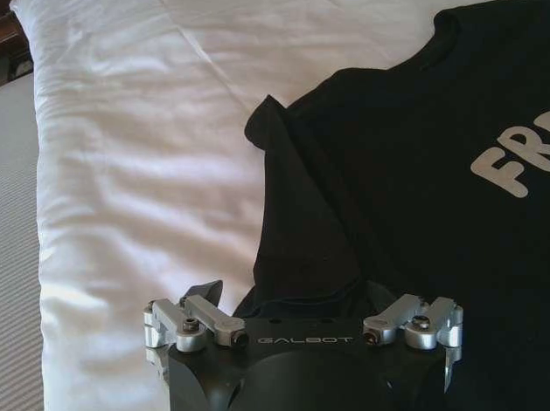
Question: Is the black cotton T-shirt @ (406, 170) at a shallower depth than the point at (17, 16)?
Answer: yes

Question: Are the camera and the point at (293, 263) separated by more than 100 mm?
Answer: yes

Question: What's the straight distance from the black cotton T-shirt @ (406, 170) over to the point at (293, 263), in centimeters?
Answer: roughly 13.5 cm

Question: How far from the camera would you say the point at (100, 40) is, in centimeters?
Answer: I'd estimate 67.6 cm.

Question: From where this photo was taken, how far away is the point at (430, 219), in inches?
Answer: It's roughly 10.7 in from the lens.

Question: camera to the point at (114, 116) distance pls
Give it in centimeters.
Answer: Approximately 49.8 cm.

